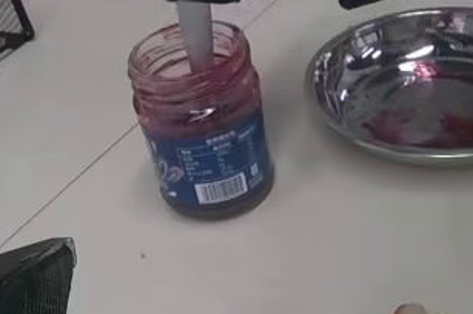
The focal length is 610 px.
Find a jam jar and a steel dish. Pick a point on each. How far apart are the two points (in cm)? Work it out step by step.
Jam jar: pixel (202, 122), depth ~ 26.1 cm
Steel dish: pixel (450, 83), depth ~ 34.2 cm
Gap across the image ~ 13.9 cm
Depth gap = 34.2 - 26.1 = 8.1 cm
Total distance = sqrt(gap across the image**2 + depth gap**2) = sqrt(13.9**2 + 8.1**2) = 16.1 cm
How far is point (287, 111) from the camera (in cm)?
36.0
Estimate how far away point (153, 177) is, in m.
0.338
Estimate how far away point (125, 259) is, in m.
0.294
